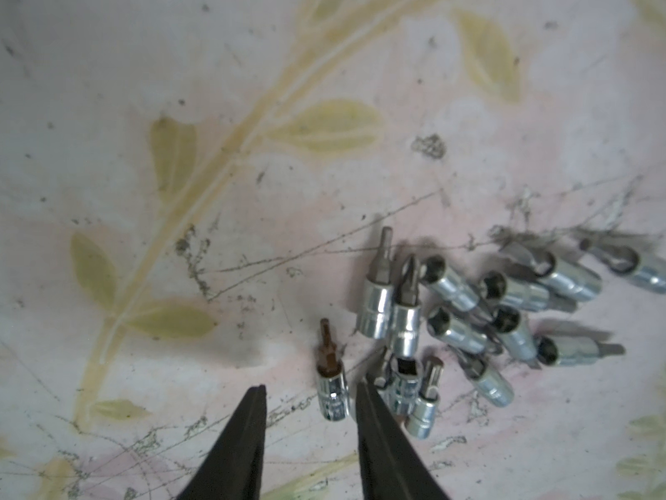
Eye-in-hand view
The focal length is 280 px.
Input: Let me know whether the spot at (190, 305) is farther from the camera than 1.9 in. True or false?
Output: true
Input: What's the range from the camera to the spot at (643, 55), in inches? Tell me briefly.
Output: From where the picture was taken, the spot at (643, 55) is about 3.1 in away.
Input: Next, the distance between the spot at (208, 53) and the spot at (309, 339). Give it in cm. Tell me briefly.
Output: Taking depth into account, the spot at (208, 53) and the spot at (309, 339) are 8.7 cm apart.
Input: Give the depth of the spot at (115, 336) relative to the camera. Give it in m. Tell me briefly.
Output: The camera is separated from the spot at (115, 336) by 0.093 m.
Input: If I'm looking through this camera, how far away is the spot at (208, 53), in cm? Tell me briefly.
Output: From the viewpoint of this photo, the spot at (208, 53) is 6.4 cm away.
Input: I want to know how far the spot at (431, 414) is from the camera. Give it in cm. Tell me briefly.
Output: The camera is separated from the spot at (431, 414) by 11.4 cm.
